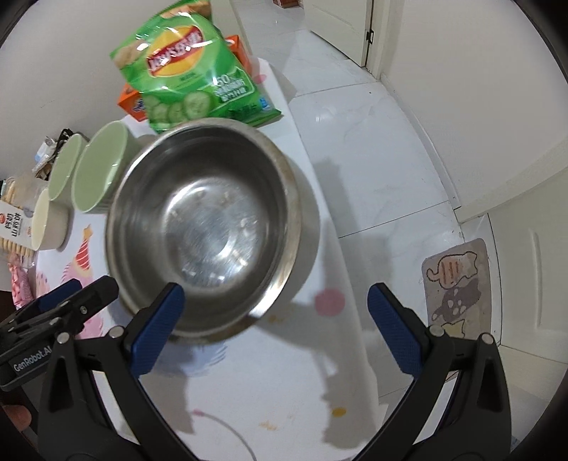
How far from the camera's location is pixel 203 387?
16.8cm

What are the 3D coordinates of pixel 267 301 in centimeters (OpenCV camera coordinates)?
(-0.5, 4.7, 12.7)

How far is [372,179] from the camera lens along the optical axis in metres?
0.90

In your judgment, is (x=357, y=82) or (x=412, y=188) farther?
(x=357, y=82)

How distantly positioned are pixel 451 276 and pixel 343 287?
3.085 ft

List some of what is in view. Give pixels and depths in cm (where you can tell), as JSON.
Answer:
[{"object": "cartoon doormat", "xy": [458, 283], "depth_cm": 70.4}, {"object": "white door", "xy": [340, 25]}]

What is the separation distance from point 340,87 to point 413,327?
4.303ft

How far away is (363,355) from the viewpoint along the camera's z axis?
0.15 m

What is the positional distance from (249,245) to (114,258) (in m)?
0.13

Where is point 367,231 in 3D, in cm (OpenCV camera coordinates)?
(39.0, 3.2, 85.8)

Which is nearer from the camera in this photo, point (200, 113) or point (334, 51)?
point (200, 113)

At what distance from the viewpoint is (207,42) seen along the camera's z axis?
0.472ft

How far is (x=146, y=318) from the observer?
0.230 feet

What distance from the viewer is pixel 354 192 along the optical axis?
2.968 ft

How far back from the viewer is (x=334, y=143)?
0.97 m

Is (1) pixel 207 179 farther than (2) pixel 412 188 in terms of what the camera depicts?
No

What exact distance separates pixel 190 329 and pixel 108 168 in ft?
0.82

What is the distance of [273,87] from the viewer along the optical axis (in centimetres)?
22.2
